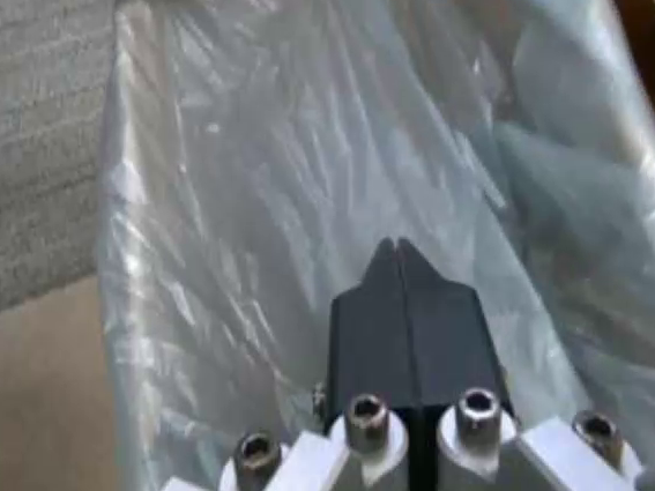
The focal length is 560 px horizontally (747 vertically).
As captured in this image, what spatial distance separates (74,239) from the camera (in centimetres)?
60.7

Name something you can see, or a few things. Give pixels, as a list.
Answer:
- film (297, 123)

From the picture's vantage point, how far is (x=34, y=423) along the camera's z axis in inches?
20.90

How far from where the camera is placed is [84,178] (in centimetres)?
64.1

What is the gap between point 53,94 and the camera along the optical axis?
70.0cm

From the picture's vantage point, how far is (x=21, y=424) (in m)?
0.530

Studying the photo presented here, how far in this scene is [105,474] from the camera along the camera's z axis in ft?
1.671

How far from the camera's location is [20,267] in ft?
1.968

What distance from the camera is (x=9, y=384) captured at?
0.546 metres
